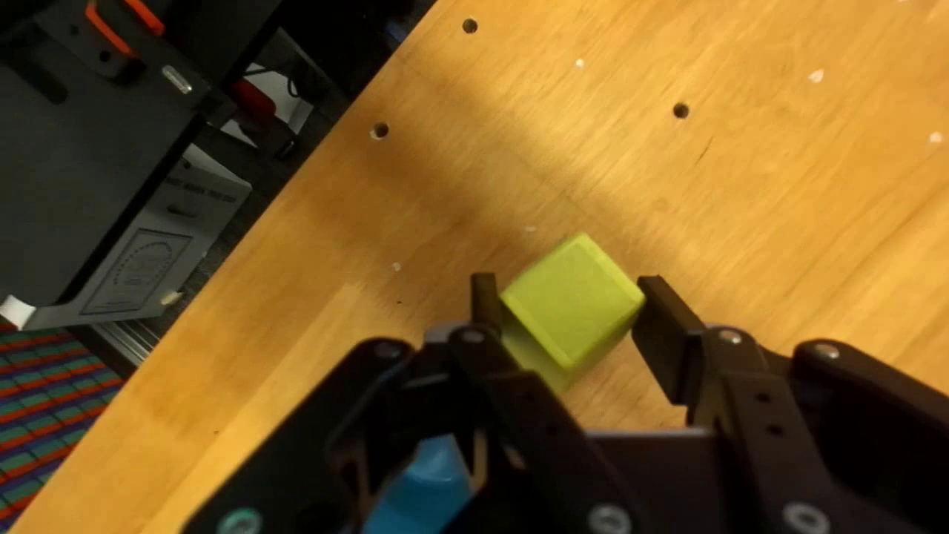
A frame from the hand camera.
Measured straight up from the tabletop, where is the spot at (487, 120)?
About 0.0 cm.
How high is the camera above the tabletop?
About 32.6 cm.
